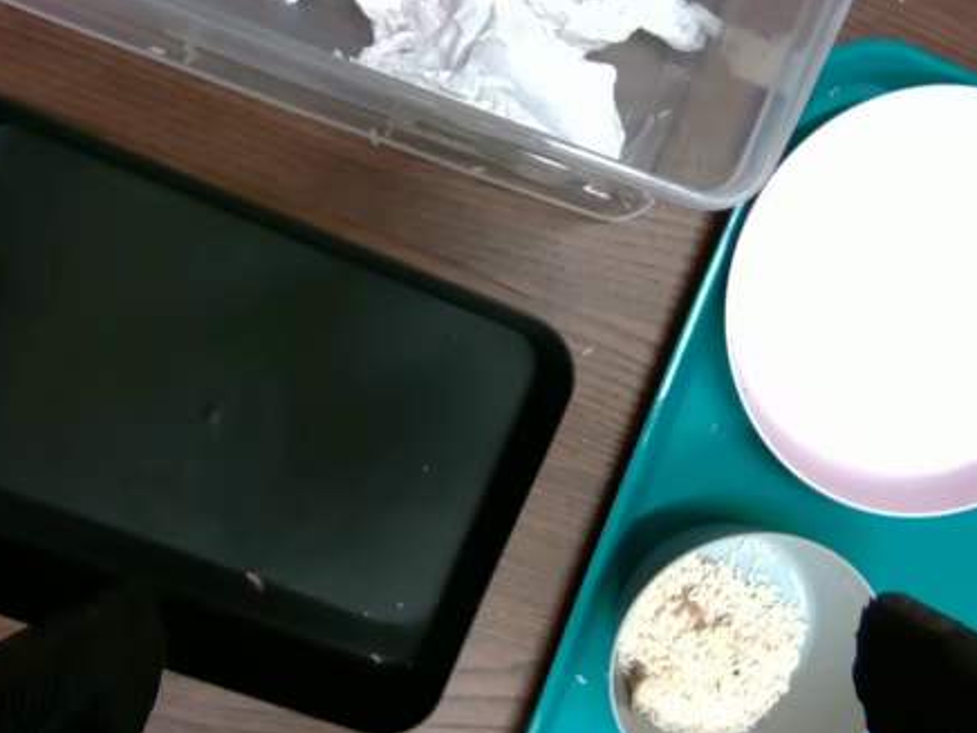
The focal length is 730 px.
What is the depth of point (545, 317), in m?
0.325
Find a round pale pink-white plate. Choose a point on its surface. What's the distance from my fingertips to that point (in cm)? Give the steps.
Where the fingertips would meet: pixel (506, 620), depth ~ 9.5 cm
Round pale pink-white plate: pixel (931, 294), depth ~ 33.0 cm
Forward = object depth - fingertip depth = 33.0 - 9.5 = 23.5 cm
Right of the fingertips ~ 19.1 cm
Down from the fingertips ~ -6.5 cm
Distance = sqrt(forward**2 + right**2 + down**2) = sqrt(23.5**2 + 19.1**2 + (-6.5)**2) = 31.0 cm
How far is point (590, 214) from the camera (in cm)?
31.8
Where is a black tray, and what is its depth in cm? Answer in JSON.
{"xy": [140, 391], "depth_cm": 31.1}
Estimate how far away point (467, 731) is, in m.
0.348
